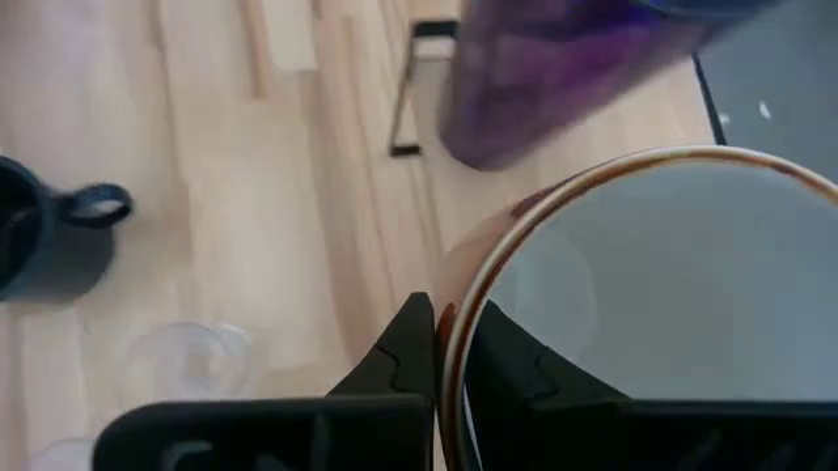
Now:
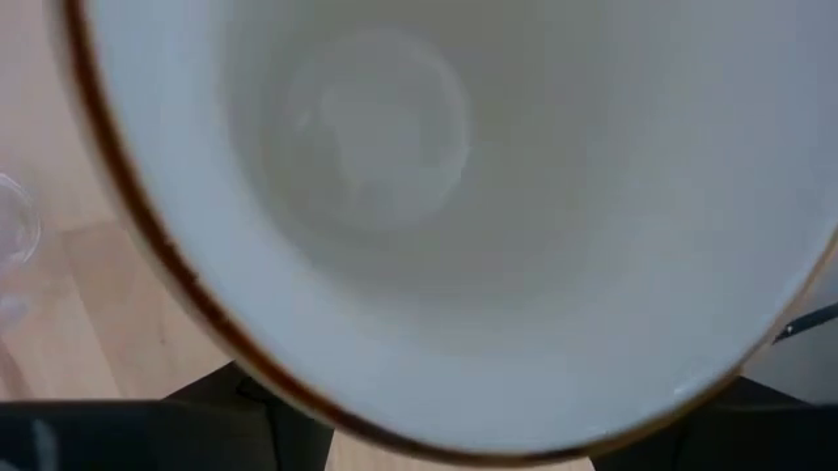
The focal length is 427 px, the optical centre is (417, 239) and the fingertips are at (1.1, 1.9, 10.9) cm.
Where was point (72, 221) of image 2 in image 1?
[282, 364]
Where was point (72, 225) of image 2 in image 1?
[281, 366]
